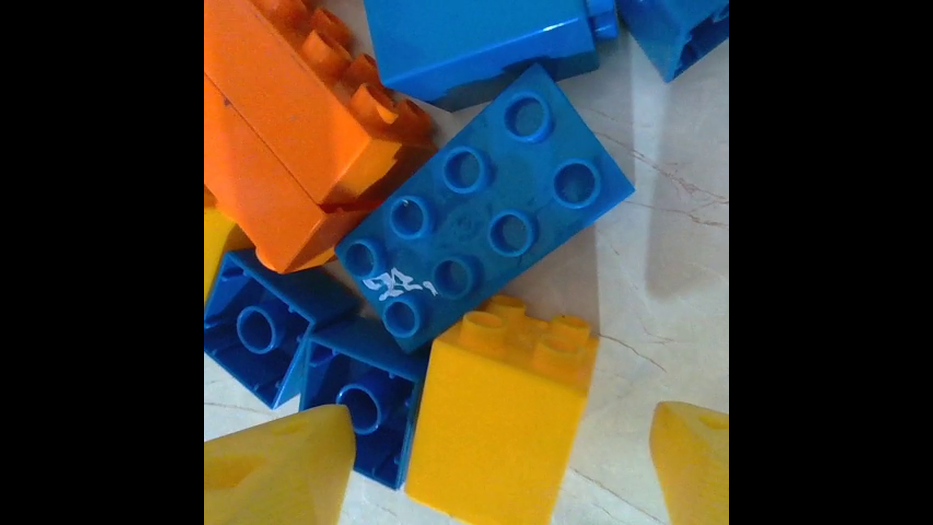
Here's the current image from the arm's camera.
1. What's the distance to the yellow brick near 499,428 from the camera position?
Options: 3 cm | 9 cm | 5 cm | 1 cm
9 cm
